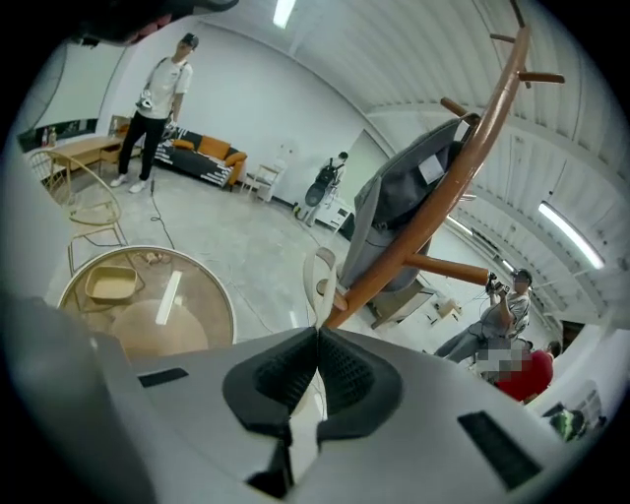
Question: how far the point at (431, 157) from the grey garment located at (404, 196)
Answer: Just about 0.07 meters.

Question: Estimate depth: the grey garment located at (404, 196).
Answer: It's 0.16 meters away.

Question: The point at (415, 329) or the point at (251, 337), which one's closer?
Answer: Looks like the point at (251, 337).

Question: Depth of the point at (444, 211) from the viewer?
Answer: It's about 0.14 meters away.

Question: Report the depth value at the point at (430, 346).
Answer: That's 2.11 meters.

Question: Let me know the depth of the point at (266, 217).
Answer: That's 2.63 meters.

